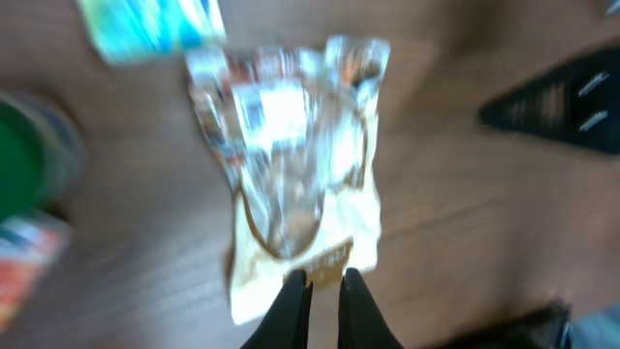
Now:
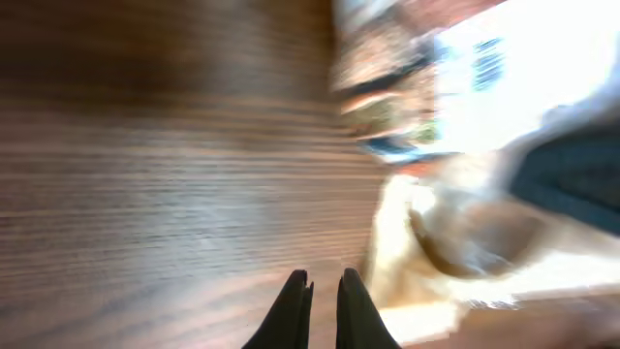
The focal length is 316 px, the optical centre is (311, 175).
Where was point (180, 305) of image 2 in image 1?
[218, 251]
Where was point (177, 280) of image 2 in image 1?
[217, 235]
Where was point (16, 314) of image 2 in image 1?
[146, 252]
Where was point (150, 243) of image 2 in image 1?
[205, 213]
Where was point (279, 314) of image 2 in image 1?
on the gripper
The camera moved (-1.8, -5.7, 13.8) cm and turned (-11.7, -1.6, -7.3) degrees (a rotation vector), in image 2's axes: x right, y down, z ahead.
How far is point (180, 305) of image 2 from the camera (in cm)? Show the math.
Match in image 1: (218, 251)
Lens distortion: small
With the camera's turn undone = (218, 251) rotated by (11.7, 1.6, 7.3) degrees = (225, 174)
Disparity in y = 174 - 305 = -131 px
Pixels from centre = 174 - 175 = -1 px
Depth = (focal length · move down - pixels from centre · move ahead) / disparity = (316 · (-5.7) - (-1) · 13.8) / (-131) = (-1801.2 - (-13.8)) / (-131) = -1787.4 / (-131) = 13.6 cm
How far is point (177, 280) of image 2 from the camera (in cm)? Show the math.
Match in image 1: (217, 235)
Lens distortion: small
With the camera's turn undone = (217, 235) rotated by (11.7, 1.6, 7.3) degrees = (225, 158)
Disparity in y = 158 - 280 = -122 px
Pixels from centre = 158 - 175 = -17 px
Depth = (focal length · move down - pixels from centre · move ahead) / disparity = (316 · (-5.7) - (-17) · 13.8) / (-122) = (-1801.2 - (-234.6)) / (-122) = -1566.6 / (-122) = 12.8 cm
